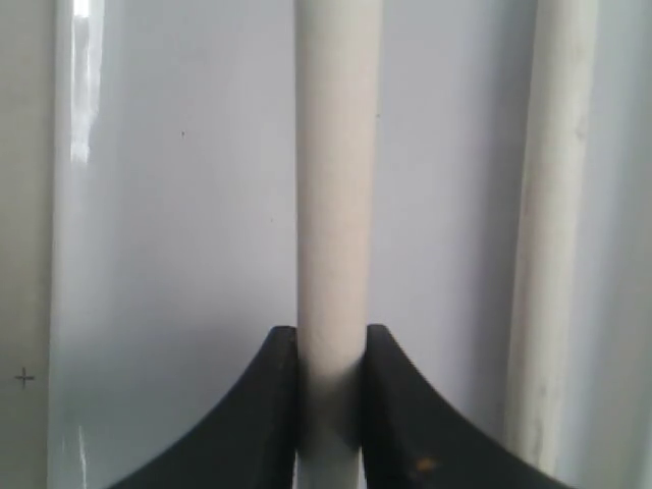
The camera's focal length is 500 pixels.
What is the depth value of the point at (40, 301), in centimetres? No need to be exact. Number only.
19

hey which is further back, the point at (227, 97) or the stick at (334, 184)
point at (227, 97)

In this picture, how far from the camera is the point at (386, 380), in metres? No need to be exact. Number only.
0.09

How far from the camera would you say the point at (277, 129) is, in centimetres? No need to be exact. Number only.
16

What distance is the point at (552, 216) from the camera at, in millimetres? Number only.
134

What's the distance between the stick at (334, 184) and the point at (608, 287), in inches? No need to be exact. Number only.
4

